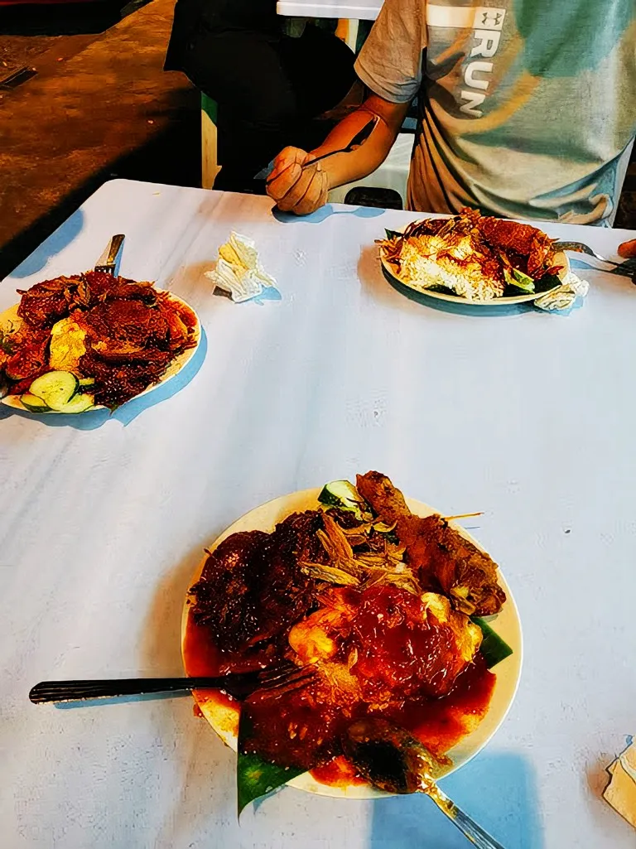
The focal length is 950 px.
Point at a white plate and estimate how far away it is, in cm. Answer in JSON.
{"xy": [464, 746], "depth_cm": 61.8}
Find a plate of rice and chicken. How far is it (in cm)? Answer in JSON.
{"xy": [349, 634], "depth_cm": 65.9}
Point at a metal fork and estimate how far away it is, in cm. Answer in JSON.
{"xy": [174, 685], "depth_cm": 64.4}
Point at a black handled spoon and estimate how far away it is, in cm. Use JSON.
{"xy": [340, 150], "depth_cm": 121.8}
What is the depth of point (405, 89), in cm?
124.1
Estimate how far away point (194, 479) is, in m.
0.821
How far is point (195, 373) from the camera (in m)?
0.933
